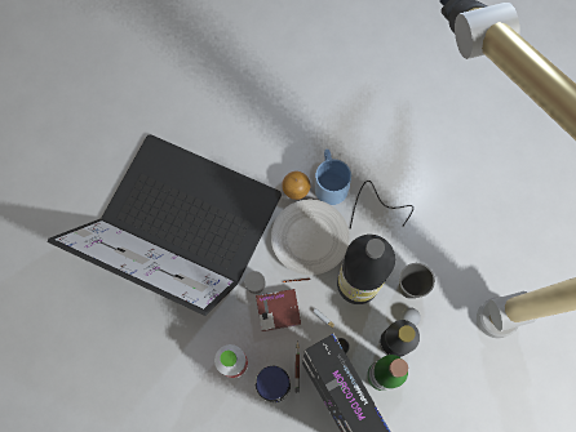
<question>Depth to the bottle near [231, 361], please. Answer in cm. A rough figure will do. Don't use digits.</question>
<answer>One hundred twenty-four centimetres</answer>
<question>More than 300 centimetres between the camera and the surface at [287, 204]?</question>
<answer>No</answer>
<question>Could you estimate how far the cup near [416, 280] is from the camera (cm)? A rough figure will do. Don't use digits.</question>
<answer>One hundred forty centimetres</answer>
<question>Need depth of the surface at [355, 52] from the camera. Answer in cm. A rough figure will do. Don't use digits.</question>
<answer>One hundred fifty-five centimetres</answer>
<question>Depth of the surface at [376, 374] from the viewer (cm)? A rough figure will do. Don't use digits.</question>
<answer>One hundred twenty-one centimetres</answer>
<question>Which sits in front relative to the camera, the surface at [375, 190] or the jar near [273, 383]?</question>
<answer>The jar near [273, 383]</answer>
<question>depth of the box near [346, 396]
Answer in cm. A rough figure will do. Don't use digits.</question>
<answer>One hundred five centimetres</answer>
